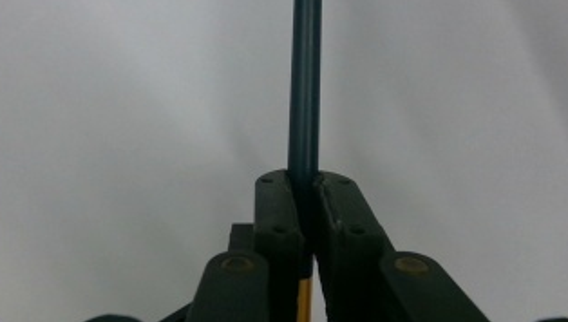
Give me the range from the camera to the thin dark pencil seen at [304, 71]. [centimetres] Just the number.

8.4

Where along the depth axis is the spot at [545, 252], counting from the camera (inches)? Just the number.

5.8

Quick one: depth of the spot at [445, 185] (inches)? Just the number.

5.6

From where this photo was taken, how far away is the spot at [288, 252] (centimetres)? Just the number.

7.2

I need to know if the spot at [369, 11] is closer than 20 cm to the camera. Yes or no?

Yes.

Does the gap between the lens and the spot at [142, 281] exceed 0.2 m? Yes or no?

No.

